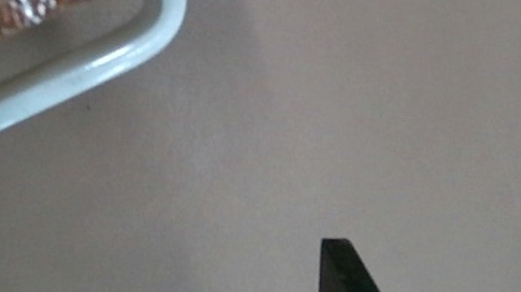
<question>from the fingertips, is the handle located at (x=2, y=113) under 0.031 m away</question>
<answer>nope</answer>
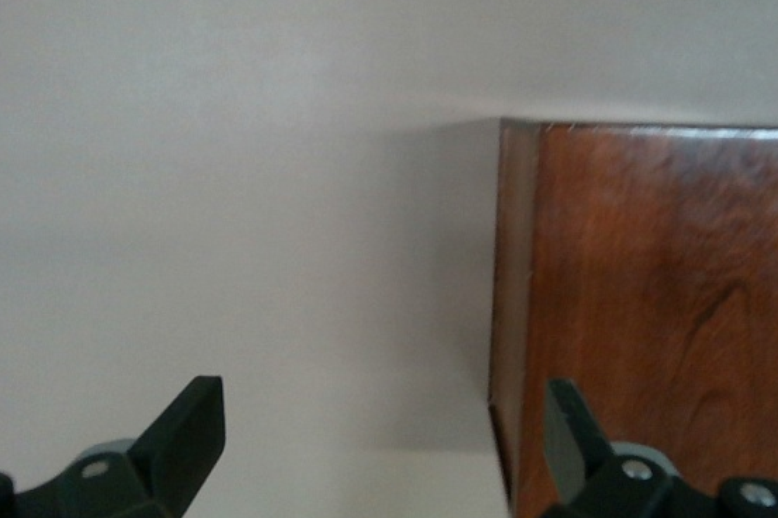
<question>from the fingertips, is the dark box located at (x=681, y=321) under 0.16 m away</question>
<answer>nope</answer>
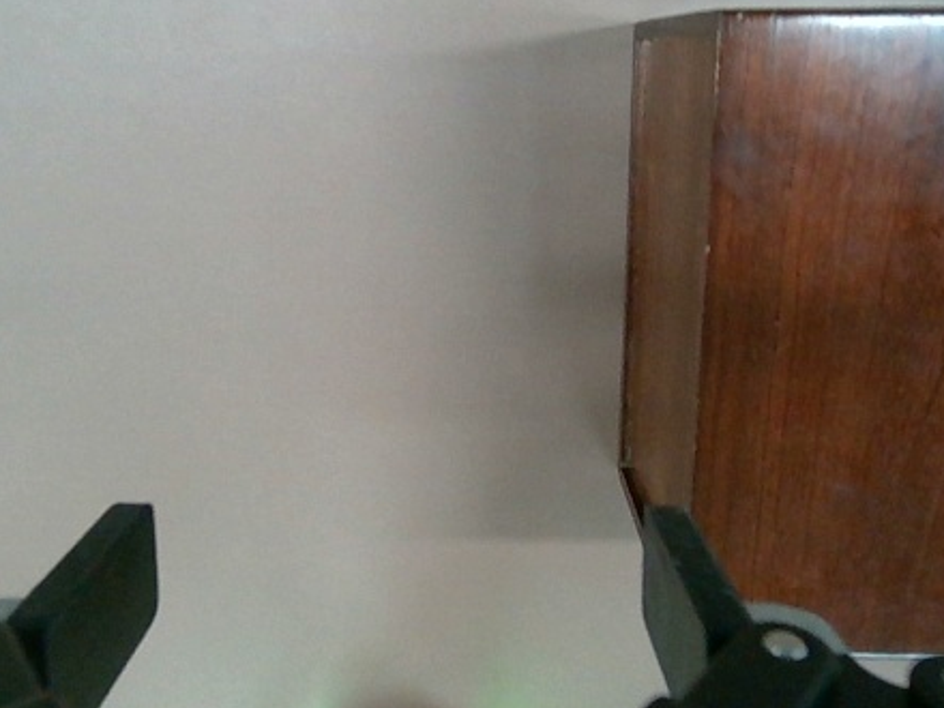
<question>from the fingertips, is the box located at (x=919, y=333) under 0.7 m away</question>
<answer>yep</answer>
